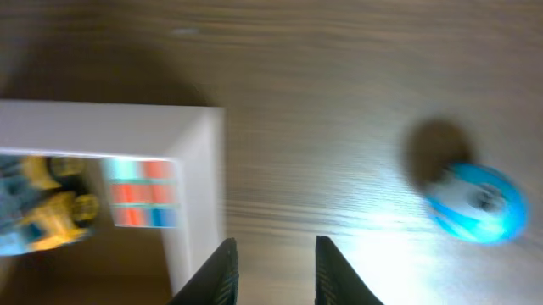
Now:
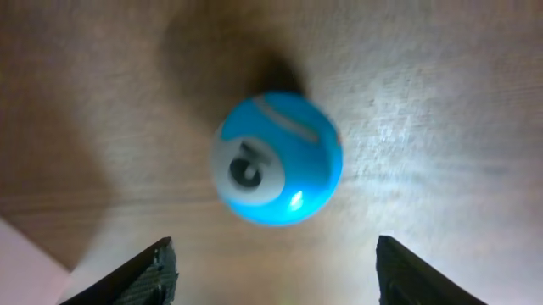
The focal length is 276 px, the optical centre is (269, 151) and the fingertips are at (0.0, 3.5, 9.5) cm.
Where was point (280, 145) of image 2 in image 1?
[506, 193]
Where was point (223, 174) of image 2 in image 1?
[459, 199]
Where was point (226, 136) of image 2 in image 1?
[467, 179]
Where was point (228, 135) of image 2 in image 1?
[469, 179]
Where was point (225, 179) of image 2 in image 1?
[462, 202]
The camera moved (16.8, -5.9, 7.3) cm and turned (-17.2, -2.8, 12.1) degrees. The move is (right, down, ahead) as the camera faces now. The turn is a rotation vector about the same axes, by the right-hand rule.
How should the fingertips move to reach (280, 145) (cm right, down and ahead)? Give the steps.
Match in image 1: (506, 193)
Lens distortion: small
Without the rotation = (506, 193) rotated by (17.2, 2.8, -12.1) degrees = (532, 54)
Parallax in x = 532 - 280 = 252 px
Pixels from centre = 532 - 269 = 263 px
Depth = (focal length · move right - pixels from centre · move ahead) / parallax = (276 · 16.8 - 263 · 7.3) / 252 = (4636.8 - 1919.9) / 252 = 2716.9 / 252 = 10.8 cm
Right of the camera = (x - centre x) · depth / focal length = (280 - 269) · 10.8 / 276 = 0.4 cm
Down from the camera = (y - centre y) · depth / focal length = (145 - 151) · 10.8 / 276 = -0.2 cm
Offset = (right, down, depth) - fingertips = (0.4, -0.2, 10.8) - (0.0, 3.5, 9.5) = (0.4, -3.7, 1.3) cm
Is that point where the fingertips would close? no
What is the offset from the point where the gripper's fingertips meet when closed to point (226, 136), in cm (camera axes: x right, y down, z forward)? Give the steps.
Match in image 1: (467, 179)
Lens distortion: small
Without the rotation = (467, 179) rotated by (17.2, 2.8, -12.1) degrees = (489, 48)
Parallax in x = 489 - 226 = 263 px
Pixels from centre = 489 - 269 = 220 px
Depth = (focal length · move right - pixels from centre · move ahead) / parallax = (276 · 16.8 - 220 · 7.3) / 263 = (4636.8 - 1606) / 263 = 3030.8 / 263 = 11.5 cm
Right of the camera = (x - centre x) · depth / focal length = (226 - 269) · 11.5 / 276 = -1.8 cm
Down from the camera = (y - centre y) · depth / focal length = (136 - 151) · 11.5 / 276 = -0.6 cm
Offset = (right, down, depth) - fingertips = (-1.8, -0.6, 11.5) - (0.0, 3.5, 9.5) = (-1.8, -4.1, 2.0) cm
Is that point where the fingertips would close? no
